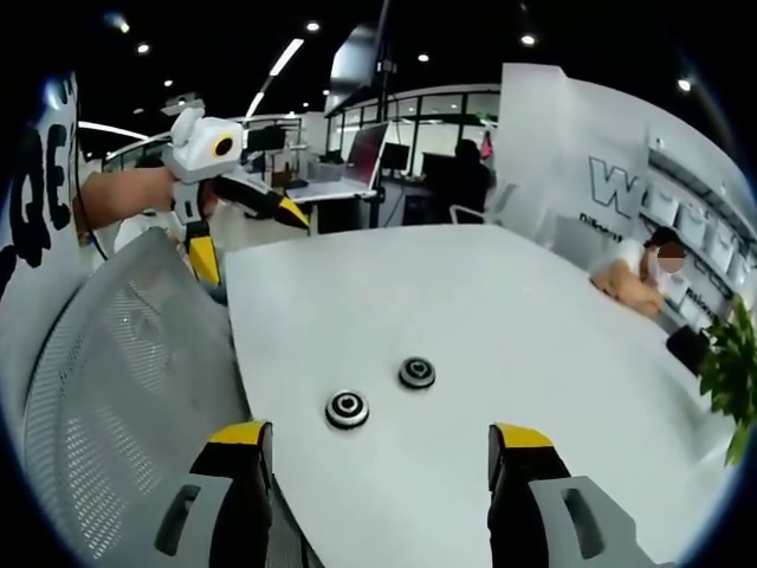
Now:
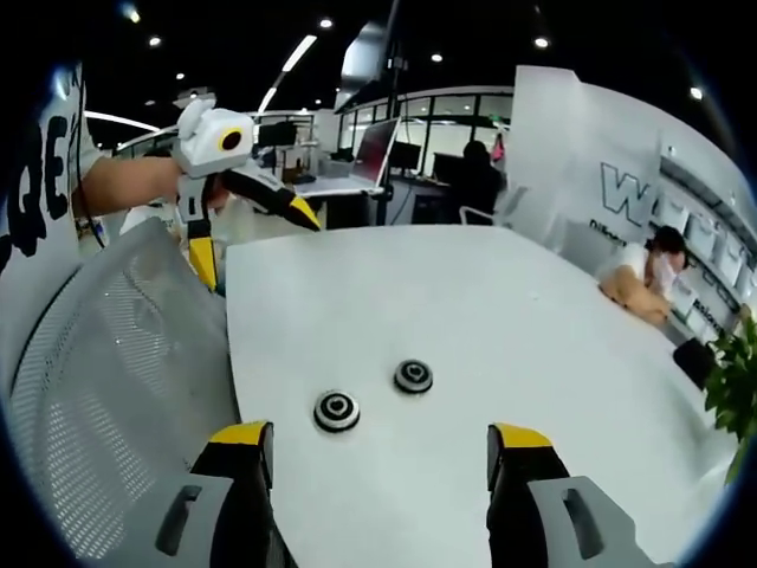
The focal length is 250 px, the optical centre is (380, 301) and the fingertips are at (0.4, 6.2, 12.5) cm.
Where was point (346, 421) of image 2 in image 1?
[356, 418]
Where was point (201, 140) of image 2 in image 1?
[195, 146]
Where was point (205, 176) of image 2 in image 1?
[198, 182]
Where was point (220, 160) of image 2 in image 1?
[213, 165]
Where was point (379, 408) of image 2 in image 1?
[385, 405]
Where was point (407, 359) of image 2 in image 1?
[410, 356]
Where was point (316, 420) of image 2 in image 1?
[327, 418]
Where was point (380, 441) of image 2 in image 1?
[387, 438]
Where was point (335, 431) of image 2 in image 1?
[346, 428]
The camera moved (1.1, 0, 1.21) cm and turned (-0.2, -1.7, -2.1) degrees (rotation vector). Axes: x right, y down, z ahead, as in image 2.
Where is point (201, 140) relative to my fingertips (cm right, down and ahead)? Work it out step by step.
Match in image 1: (195, 146)
Lens distortion: too large to triangulate
Depth ≈ 14.6 cm
Right of the camera ≈ -16.1 cm
Down from the camera ≈ -14.6 cm
From the fingertips = (right, down, depth) − fingertips = (-16.1, -14.6, 14.6) − (0.4, 6.2, 12.5) = (-16.5, -20.8, 2.1) cm
Would closing now pinch that exact spot? no
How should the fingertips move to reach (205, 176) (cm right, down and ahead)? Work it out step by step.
Match in image 1: (198, 182)
Lens distortion: too large to triangulate
Depth ≈ 18.0 cm
Right of the camera ≈ -17.4 cm
Down from the camera ≈ -12.4 cm
From the fingertips = (right, down, depth) − fingertips = (-17.4, -12.4, 18.0) − (0.4, 6.2, 12.5) = (-17.8, -18.6, 5.5) cm
Would closing now pinch that exact spot? no
